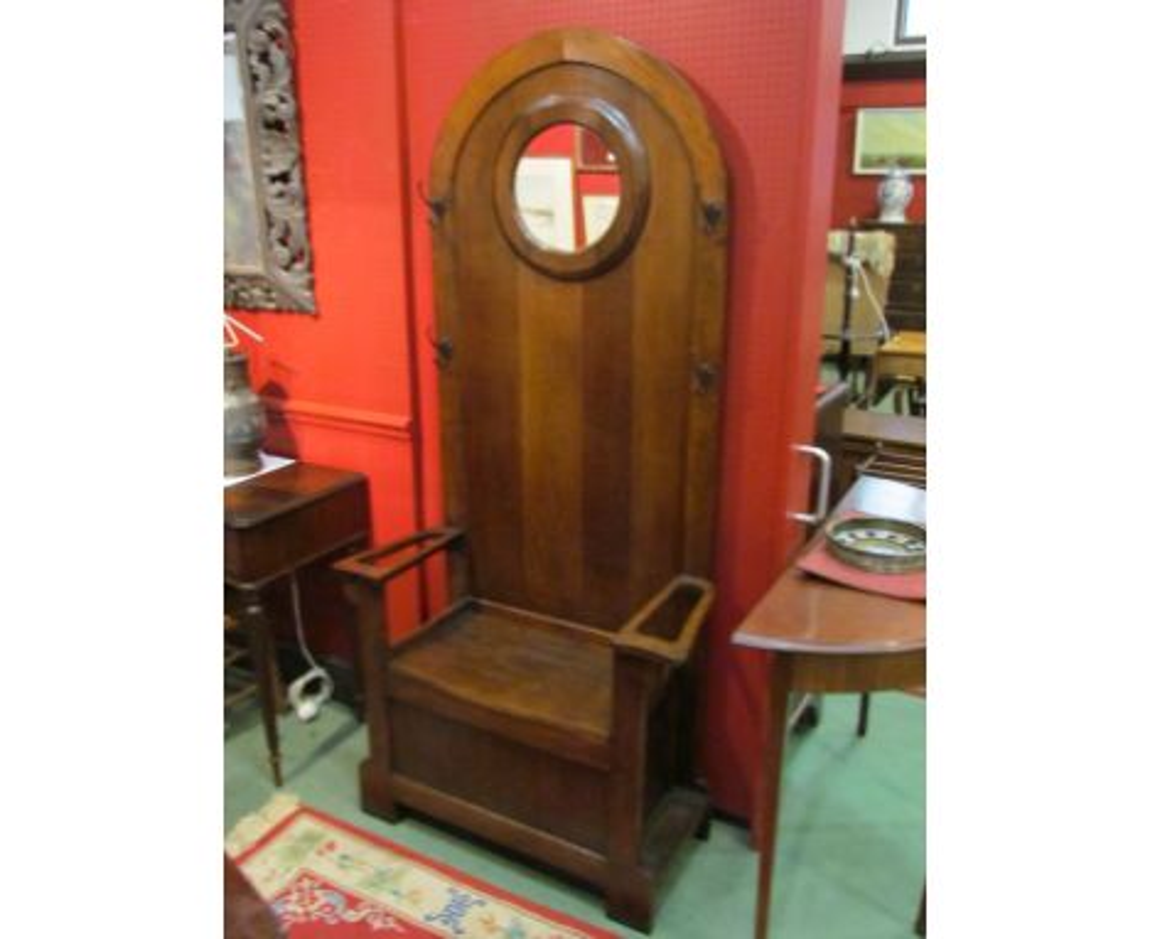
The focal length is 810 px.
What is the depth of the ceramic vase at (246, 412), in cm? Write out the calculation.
Edge pixels: (242, 352), (241, 475)
Physical span ≈ 33.6 cm
Span in pixels = sqrt((242 - 241)^2 + (475 - 352)^2) = 123 px
Depth = focal length * physical span / span in pixels = 810 * 33.6 / 123 = 221.3 cm
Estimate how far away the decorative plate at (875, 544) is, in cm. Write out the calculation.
Edge pixels: (825, 541), (926, 549)
Physical span ≈ 20.2 cm
Span in pixels = sqrt((926 - 825)^2 + (549 - 541)^2) = 101 px
Depth = focal length * physical span / span in pixels = 810 * 20.2 / 101 = 162.0 cm
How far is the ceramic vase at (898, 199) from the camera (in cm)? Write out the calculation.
Edge pixels: (896, 167), (895, 224)
Physical span ≈ 34.7 cm
Span in pixels = sqrt((896 - 895)^2 + (224 - 167)^2) = 57 px
Depth = focal length * physical span / span in pixels = 810 * 34.7 / 57 = 493.1 cm
